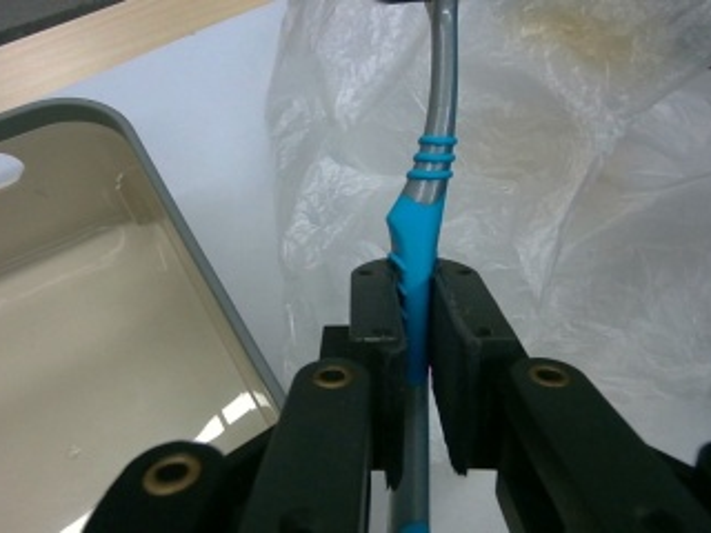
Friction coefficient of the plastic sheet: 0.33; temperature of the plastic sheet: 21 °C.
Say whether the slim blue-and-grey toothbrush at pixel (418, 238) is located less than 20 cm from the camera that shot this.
yes

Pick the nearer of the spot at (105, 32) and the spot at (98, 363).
the spot at (98, 363)

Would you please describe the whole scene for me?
A black gripper is holding a blue and grey handle, with a crinkled clear plastic sheet behind it. On the left is a beige tray with a grey rim, resting by a white surface, and a strip of light wood shows in the upper left corner.

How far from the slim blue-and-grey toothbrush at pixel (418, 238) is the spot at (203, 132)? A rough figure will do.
29 cm

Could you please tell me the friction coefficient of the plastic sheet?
The friction coefficient of the plastic sheet is 0.33.

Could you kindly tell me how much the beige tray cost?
The photo can't show its price.

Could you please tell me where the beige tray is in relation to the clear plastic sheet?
The beige tray is to the left of the clear plastic sheet.

